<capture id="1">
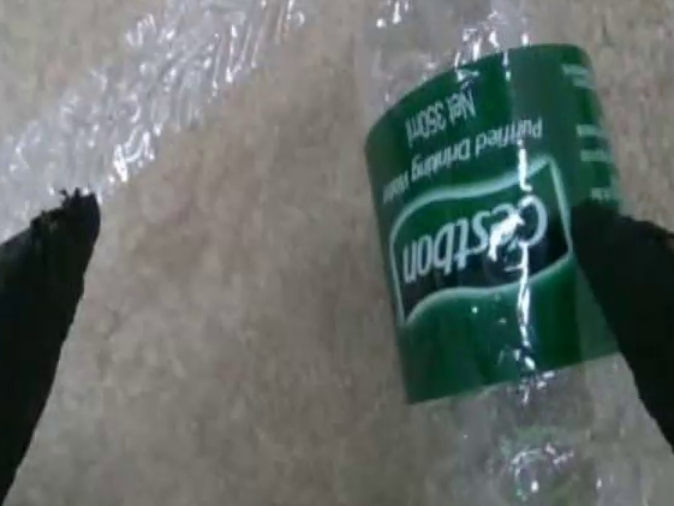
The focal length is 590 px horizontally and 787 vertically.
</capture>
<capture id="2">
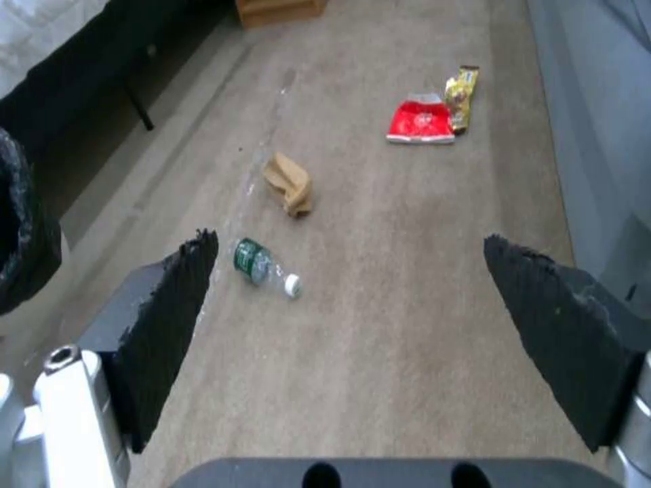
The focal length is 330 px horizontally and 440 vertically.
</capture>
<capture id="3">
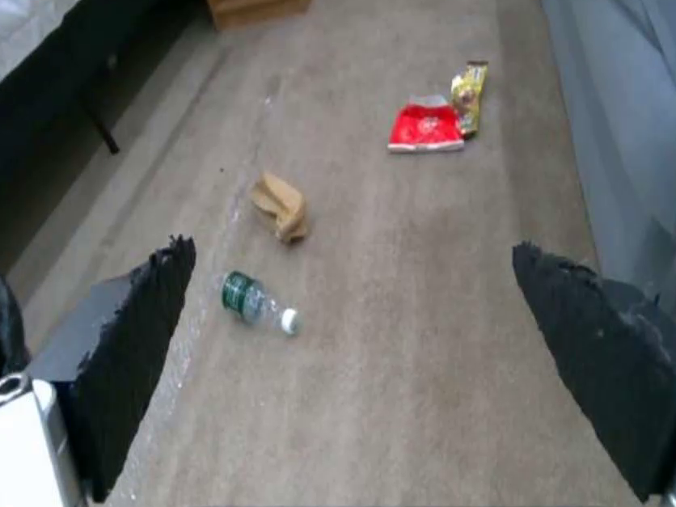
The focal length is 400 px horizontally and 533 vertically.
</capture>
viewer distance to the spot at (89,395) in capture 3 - 0.070 metres
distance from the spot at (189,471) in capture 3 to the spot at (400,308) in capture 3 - 0.398 metres
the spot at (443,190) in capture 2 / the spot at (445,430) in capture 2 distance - 0.402 metres
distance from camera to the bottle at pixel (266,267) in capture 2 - 0.687 metres
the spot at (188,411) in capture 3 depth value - 0.666 metres
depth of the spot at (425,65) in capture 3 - 1.117 metres
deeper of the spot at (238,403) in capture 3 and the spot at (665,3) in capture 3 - The spot at (238,403) in capture 3
